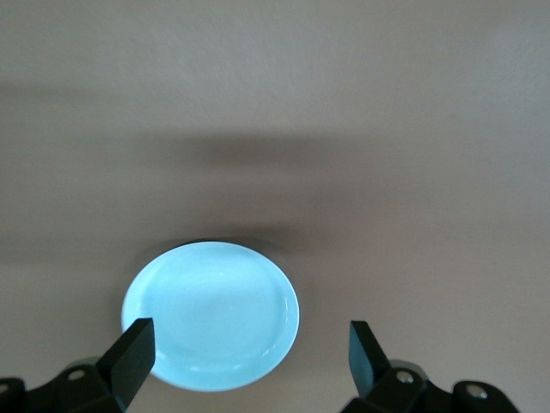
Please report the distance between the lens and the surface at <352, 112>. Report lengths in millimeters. 318 millimeters
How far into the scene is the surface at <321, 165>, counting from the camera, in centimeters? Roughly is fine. 33 centimeters
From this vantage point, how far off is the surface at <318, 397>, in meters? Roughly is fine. 0.42 meters
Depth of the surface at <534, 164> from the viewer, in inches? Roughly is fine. 14 inches
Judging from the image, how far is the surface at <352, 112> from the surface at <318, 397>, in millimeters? 346 millimeters
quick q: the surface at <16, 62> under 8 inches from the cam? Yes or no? no
